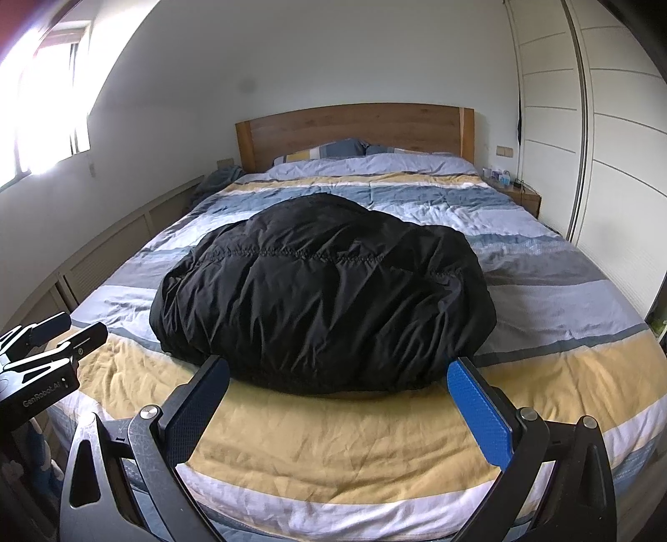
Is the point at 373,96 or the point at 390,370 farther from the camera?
the point at 373,96

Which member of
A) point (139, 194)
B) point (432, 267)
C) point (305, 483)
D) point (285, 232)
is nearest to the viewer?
point (305, 483)

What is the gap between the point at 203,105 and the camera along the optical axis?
1.55 meters

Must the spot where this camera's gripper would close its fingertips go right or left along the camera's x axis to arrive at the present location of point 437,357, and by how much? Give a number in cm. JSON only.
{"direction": "right", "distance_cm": 11.0}

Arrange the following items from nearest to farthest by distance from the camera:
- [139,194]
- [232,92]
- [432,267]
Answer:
[432,267]
[139,194]
[232,92]

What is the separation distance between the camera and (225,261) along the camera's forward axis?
35.6 centimetres

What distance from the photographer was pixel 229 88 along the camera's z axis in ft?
4.89

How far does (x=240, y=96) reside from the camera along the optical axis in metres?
1.54

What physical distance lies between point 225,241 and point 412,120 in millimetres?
1800

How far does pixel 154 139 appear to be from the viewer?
1263mm

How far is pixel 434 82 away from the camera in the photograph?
4.600 feet

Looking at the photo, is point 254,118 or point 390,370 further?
point 254,118

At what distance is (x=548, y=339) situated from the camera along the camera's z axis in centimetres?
34.2

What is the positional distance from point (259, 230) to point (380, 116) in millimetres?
1721

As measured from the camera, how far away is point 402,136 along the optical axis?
65.30 inches

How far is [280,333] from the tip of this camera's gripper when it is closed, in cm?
17.9

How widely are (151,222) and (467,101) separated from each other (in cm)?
254.6

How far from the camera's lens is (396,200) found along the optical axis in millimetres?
1007

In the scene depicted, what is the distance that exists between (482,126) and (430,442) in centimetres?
222.0

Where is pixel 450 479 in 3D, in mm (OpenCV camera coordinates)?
(130, 233, 205)

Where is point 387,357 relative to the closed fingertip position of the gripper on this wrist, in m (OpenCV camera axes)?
(0.053, 0.050, 0.141)

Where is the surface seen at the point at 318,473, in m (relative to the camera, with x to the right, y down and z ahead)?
(-0.025, 0.227, 0.234)

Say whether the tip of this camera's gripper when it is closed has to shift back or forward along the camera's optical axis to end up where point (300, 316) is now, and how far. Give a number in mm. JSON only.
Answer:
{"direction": "forward", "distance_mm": 163}

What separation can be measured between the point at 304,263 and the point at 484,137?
6.972 ft

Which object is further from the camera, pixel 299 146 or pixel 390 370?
pixel 299 146

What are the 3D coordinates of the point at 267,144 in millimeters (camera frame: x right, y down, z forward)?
(-570, -1076, 1735)

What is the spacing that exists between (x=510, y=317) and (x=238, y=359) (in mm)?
475
